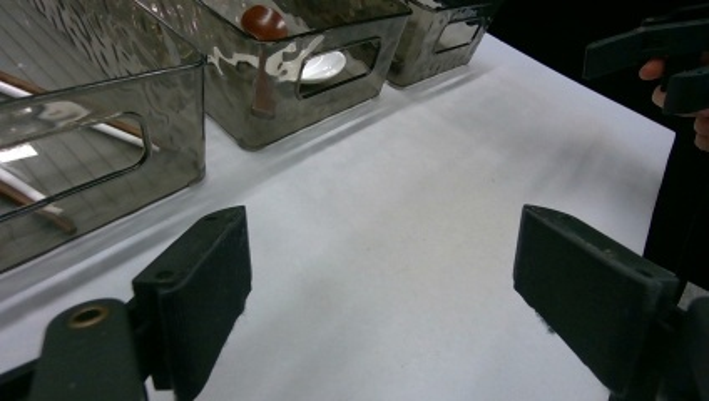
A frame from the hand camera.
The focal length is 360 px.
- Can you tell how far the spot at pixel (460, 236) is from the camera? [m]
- 0.238 metres
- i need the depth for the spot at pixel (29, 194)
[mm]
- 170 millimetres
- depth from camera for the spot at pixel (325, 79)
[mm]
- 289 millimetres
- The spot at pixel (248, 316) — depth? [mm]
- 167 millimetres
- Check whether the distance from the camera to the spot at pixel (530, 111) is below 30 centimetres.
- no
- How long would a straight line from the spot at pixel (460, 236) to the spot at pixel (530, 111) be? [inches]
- 9.3 inches
